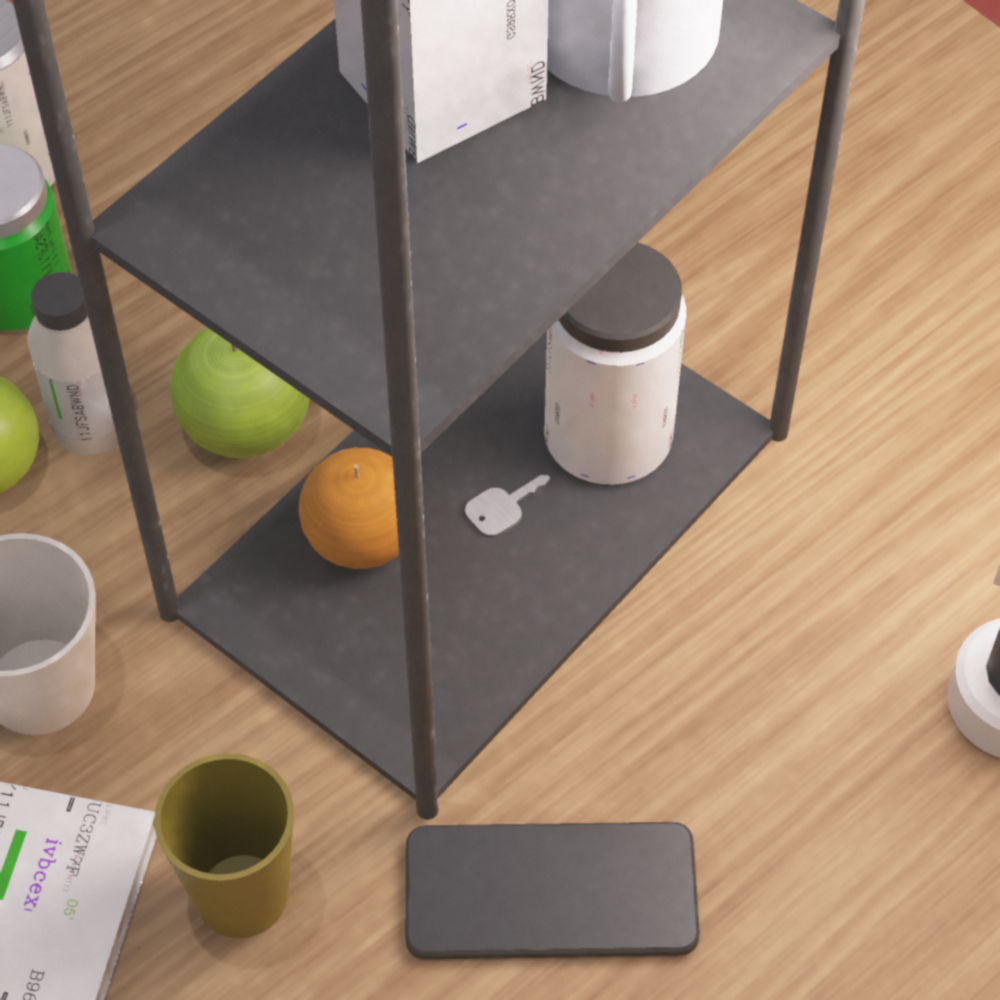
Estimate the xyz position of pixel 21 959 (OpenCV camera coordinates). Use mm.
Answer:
(-236, 226, 1157)

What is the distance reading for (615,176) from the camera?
103.1 centimetres

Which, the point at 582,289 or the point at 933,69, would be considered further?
the point at 933,69

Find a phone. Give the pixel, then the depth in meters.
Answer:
[551,890], 1.187 meters

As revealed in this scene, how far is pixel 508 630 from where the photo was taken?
127.1 centimetres

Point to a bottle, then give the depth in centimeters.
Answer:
(69,366), 127.5 centimeters

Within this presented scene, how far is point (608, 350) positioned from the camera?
3.996ft

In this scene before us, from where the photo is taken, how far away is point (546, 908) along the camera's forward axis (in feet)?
3.878

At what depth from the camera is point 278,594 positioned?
1.284 metres

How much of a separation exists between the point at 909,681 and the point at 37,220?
0.551m

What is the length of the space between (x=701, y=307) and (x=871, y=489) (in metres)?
0.159

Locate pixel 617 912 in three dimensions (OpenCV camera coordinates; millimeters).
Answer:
(59, 207, 1181)

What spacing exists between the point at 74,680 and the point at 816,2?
2.248 feet

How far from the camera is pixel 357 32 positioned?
3.352ft

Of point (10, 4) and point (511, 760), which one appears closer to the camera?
point (511, 760)

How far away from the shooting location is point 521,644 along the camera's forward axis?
49.87 inches

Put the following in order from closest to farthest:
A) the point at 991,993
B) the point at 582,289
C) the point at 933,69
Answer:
the point at 582,289, the point at 991,993, the point at 933,69

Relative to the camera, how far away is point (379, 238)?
83.0 centimetres

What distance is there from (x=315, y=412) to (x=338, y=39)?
352 millimetres
